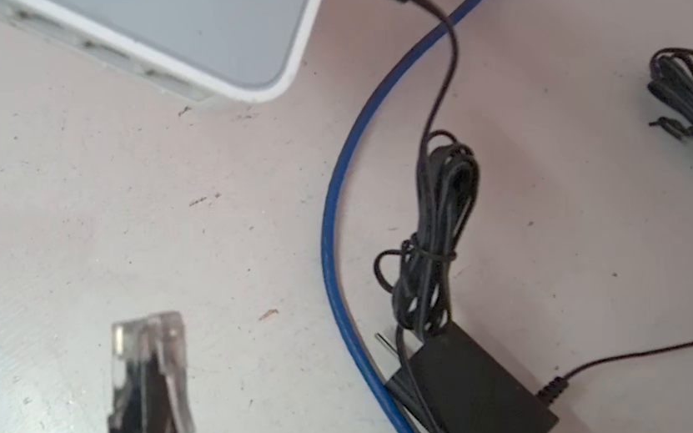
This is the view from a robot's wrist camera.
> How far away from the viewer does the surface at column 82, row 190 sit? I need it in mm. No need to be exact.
296 mm
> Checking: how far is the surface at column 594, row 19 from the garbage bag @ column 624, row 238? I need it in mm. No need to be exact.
no garbage bag in view
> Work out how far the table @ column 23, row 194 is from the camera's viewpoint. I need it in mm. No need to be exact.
293 mm
